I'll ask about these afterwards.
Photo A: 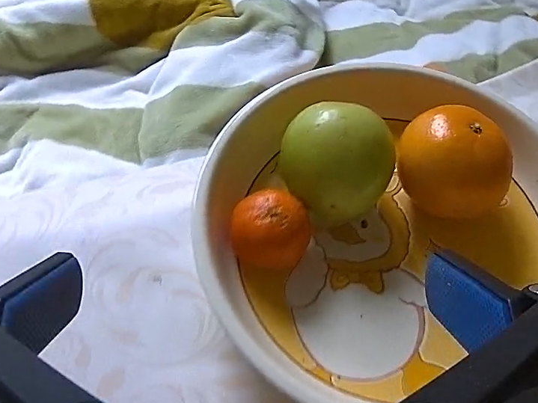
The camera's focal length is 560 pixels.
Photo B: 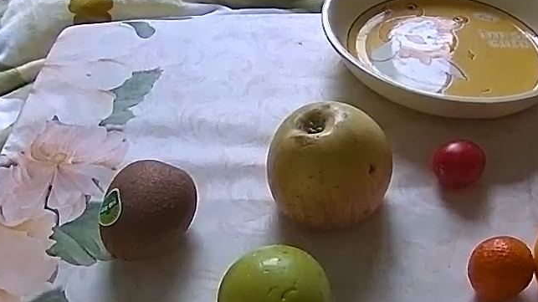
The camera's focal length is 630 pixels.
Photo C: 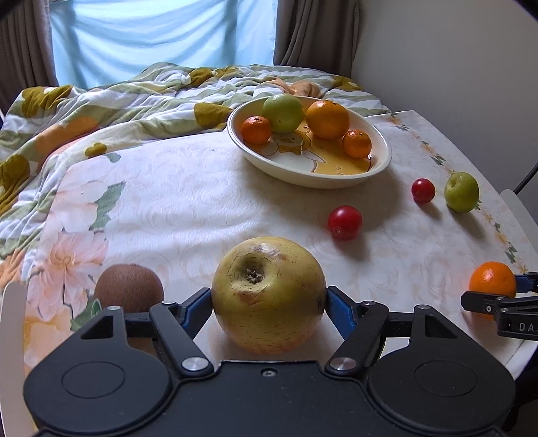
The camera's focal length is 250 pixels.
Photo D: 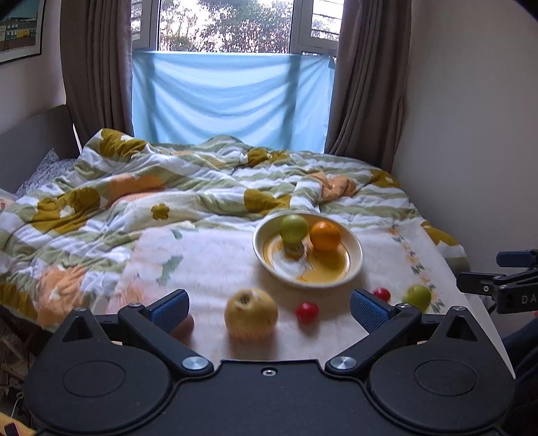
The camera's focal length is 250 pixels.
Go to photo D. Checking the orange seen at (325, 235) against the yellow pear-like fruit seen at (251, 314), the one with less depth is the yellow pear-like fruit.
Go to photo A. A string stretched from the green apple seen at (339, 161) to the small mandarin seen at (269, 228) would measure 4.1 cm.
